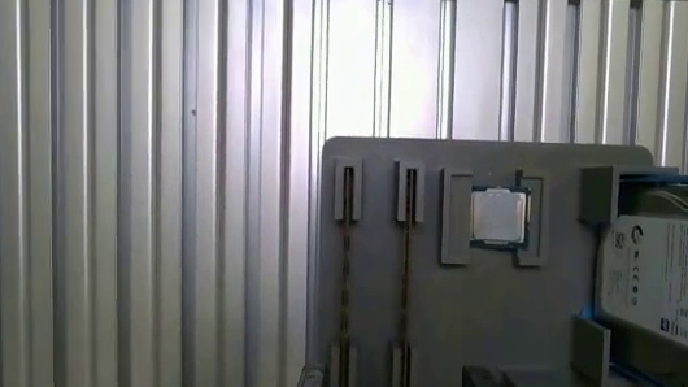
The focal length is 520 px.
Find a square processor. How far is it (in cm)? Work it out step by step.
Pixel: (497, 208)
Opposite edges: (500, 187), (500, 247)
Size in pixels = 247 − 187 = 60 px
Actual size ≈ 3.6 cm
Depth = focal length × actual size ÷ size in pixels = 520 × 3.6 ÷ 60 = 31.2 cm
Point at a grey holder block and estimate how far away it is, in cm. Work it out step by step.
Pixel: (457, 179)
Opposite edges: (455, 264), (457, 169)
Size in pixels = √((457 − 455)² + (264 − 169)²) = 95 px
Actual size ≈ 5.6 cm
Depth = focal length × actual size ÷ size in pixels = 520 × 5.6 ÷ 95 = 30.7 cm
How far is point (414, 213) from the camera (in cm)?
30.7
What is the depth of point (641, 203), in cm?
27.0
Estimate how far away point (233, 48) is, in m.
0.31
